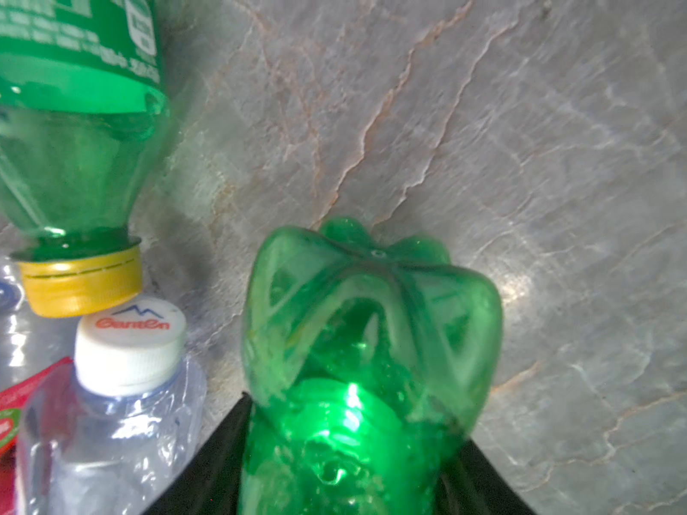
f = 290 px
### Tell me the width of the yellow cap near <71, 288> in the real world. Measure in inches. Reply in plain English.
Roughly 0.6 inches.

